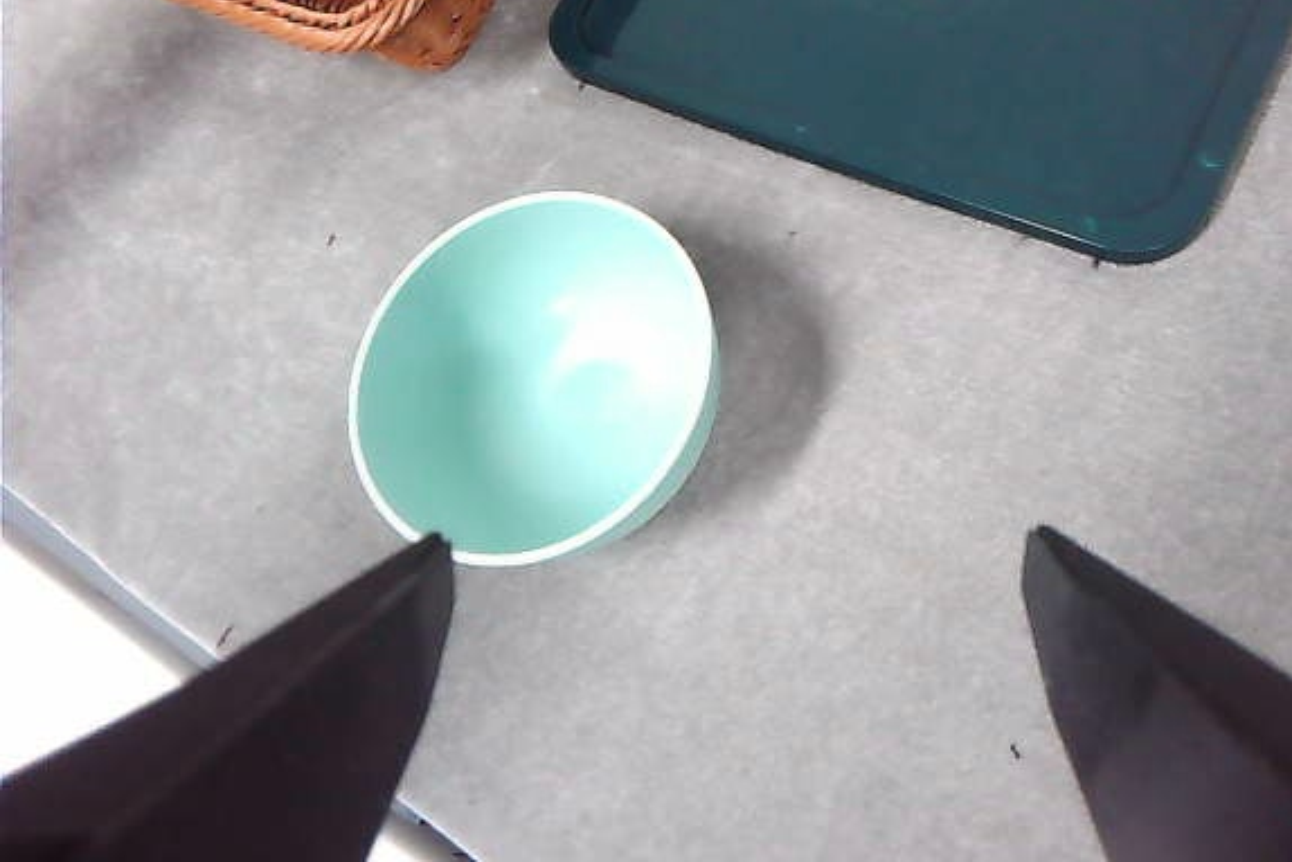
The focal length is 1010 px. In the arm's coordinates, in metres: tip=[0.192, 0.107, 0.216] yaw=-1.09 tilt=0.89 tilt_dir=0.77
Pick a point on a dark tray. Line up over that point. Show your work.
Dark tray: at (957, 7)
Spot straight below the gripper: (956, 720)
Gap right in the image ≈ 0.023 m
Gap up in the image ≈ 0.244 m
Image right, in the arm's axes = (cos(yaw), sin(yaw)) = (cos(-1.09), sin(-1.09)) = (0.462, -0.887)
Image up, in the arm's axes = (-sin(yaw), cos(yaw)) = (0.887, 0.462)
Move = gap right × image right + gap up × image up = 0.023 × (0.462, -0.887) + 0.244 × (0.887, 0.462) = (0.227, 0.092) m
Target = tip + move = (0.192, 0.107) + (0.227, 0.092) = (0.419, 0.199) m
Distance to move = √(0.227² + 0.092²) = 0.245 m
Lined up before the move (within 0.02 m)? 0.245 ≥ 0.02, so no
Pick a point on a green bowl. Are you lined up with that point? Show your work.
Green bowl: at (536, 376)
Spot straight below the gripper: (956, 720)
Gap right in the image ≈ -0.139 m
Gap up in the image ≈ 0.118 m
Image right, in the arm's axes = (cos(yaw), sin(yaw)) = (cos(-1.09), sin(-1.09)) = (0.462, -0.887)
Image up, in the arm's axes = (-sin(yaw), cos(yaw)) = (0.887, 0.462)
Move = gap right × image right + gap up × image up = -0.139 × (0.462, -0.887) + 0.118 × (0.887, 0.462) = (0.040, 0.178) m
Target = tip + move = (0.192, 0.107) + (0.040, 0.178) = (0.232, 0.285) m
Distance to move = √(0.040² + 0.178²) = 0.182 m
Lined up (within 0.02 m)? 0.182 ≥ 0.02, so no
